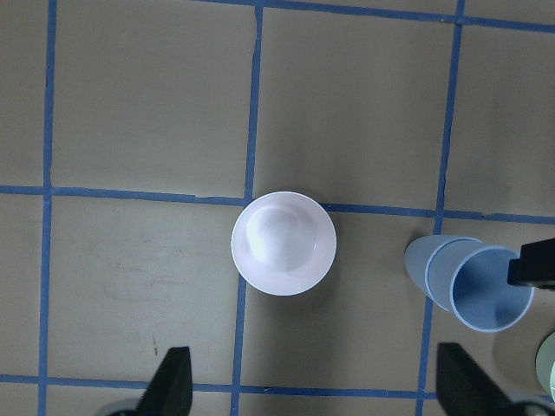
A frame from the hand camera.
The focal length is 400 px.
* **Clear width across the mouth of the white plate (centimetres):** 11.3
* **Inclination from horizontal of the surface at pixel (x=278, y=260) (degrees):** 1
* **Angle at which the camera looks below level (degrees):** 85
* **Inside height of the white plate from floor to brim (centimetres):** 3.9
